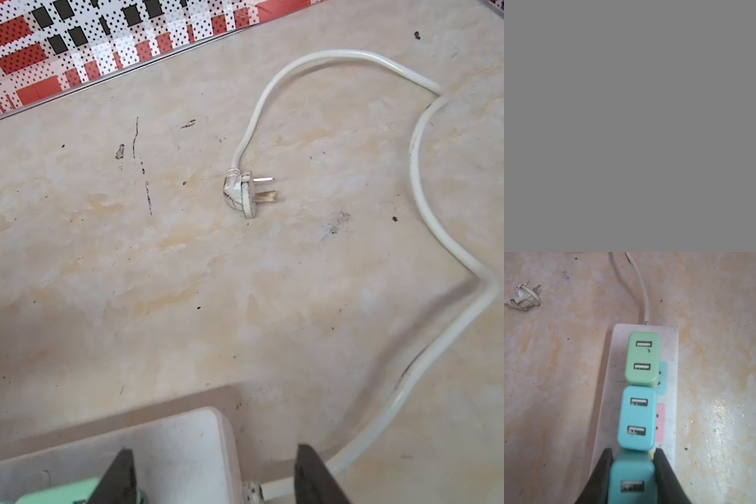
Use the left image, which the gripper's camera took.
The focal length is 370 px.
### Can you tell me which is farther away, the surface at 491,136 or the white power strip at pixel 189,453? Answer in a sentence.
The more distant is the surface at 491,136.

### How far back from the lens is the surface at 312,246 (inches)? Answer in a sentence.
The depth is 10.7 in.

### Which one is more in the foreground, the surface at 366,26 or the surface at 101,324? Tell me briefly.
the surface at 101,324

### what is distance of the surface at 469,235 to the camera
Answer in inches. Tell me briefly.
Around 10.1 in.

